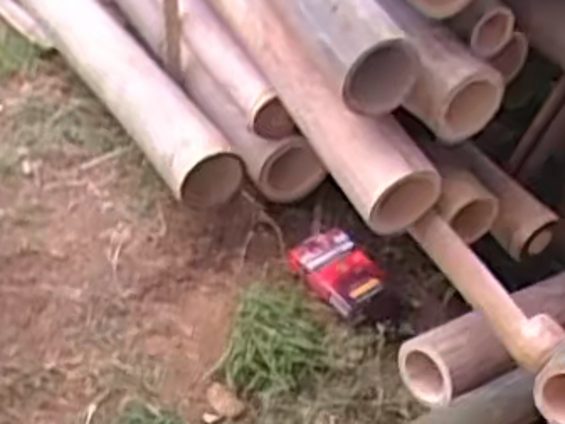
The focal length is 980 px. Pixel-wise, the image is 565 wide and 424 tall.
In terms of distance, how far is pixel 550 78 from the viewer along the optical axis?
3.265ft

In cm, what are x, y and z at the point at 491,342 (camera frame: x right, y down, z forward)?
(17.7, 11.0, 81.3)

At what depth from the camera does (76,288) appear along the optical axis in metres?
0.927

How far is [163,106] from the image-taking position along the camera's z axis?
95.8 centimetres

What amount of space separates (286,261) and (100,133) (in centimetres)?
27.6

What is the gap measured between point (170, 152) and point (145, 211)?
0.343 ft

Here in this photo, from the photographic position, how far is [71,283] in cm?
92.9

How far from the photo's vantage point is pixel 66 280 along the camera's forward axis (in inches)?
36.67

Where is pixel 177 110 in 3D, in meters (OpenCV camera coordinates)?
(-0.101, -0.098, 0.966)

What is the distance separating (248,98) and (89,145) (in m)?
0.216

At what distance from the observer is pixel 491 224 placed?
0.870 m

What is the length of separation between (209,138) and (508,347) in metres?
0.348

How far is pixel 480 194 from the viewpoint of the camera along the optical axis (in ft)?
2.774

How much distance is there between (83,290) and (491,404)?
1.285ft

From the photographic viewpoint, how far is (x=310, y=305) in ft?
3.127

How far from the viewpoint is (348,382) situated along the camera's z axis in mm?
905

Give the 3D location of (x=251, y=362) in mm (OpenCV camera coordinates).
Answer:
(-28, 137, 887)
